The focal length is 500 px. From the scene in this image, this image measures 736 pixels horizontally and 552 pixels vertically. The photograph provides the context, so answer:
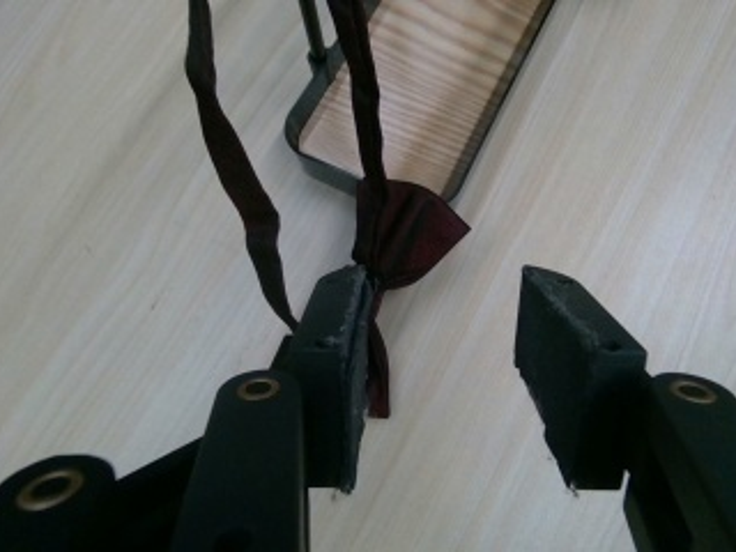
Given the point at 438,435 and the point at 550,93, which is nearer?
the point at 438,435

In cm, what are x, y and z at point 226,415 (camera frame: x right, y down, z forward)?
(-1.8, 1.8, 6.6)

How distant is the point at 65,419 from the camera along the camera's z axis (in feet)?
0.879

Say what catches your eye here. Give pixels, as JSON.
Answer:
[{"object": "dark maroon bow tie", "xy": [405, 228]}]

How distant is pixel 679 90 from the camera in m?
0.278

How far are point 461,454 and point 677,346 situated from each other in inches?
4.91

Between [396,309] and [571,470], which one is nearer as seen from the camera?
[571,470]

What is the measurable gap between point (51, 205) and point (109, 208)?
0.113 ft

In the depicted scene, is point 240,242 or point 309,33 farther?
point 240,242

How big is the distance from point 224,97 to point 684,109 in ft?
0.887

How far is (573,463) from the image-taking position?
0.076 metres

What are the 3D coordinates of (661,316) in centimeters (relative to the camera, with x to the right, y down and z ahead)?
(15.4, 2.1, 25.1)

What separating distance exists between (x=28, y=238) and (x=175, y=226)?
3.38 inches

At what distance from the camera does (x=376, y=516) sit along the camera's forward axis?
0.796 feet

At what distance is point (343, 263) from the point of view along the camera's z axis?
0.897 ft

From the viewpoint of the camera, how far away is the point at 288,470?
2.21 inches

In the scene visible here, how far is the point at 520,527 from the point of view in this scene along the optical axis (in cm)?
23.5

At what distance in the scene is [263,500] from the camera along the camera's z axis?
5.2 cm
